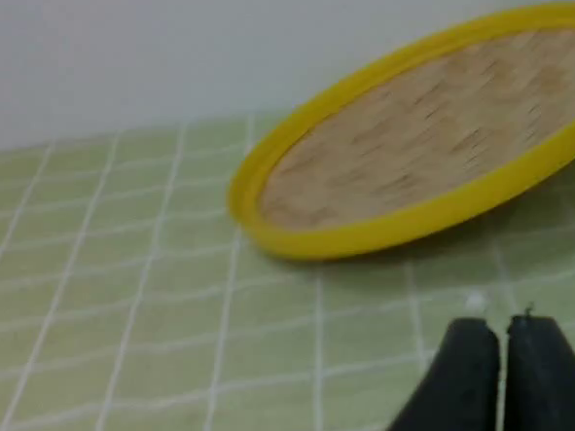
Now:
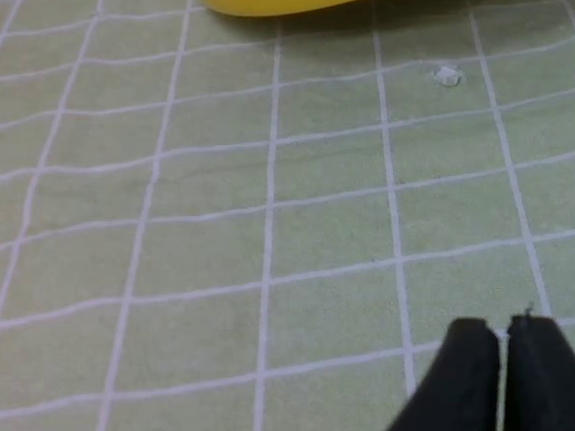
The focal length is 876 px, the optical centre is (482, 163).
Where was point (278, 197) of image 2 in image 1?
[326, 428]
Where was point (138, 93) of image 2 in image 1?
[193, 328]
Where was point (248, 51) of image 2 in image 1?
[292, 283]
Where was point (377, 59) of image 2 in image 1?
[411, 289]
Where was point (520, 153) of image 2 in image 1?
hidden
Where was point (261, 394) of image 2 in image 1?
out of view
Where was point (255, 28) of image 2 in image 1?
[299, 261]
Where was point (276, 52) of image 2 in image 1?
[318, 283]
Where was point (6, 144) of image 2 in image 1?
[71, 382]
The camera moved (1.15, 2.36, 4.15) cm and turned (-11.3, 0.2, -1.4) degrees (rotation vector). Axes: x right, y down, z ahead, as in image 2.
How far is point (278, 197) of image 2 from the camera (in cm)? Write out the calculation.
In image 1: (326, 428)
Lens distortion: small
With the camera's turn undone = (326, 428) rotated by (11.3, -0.2, 1.4) degrees = (325, 244)
Disparity in x = 325 - 278 = 47 px
Pixels from centre = 325 - 482 = -157 px
Depth = (focal length * move right - pixels from centre * move ahead) / disparity = (876 * 1.15 - (-157) * 4.15) / 47 = (1007.4 - (-651.55)) / 47 = 1658.95 / 47 = 35.3 cm
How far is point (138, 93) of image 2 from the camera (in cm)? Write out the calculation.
In image 1: (193, 328)
Lens distortion: small
With the camera's turn undone = (193, 328) rotated by (11.3, -0.2, 1.4) degrees = (193, 146)
Disparity in x = 193 - 138 = 55 px
Pixels from centre = 193 - 482 = -289 px
Depth = (focal length * move right - pixels from centre * move ahead) / disparity = (876 * 1.15 - (-289) * 4.15) / 55 = (1007.4 - (-1199.35)) / 55 = 2206.75 / 55 = 40.1 cm
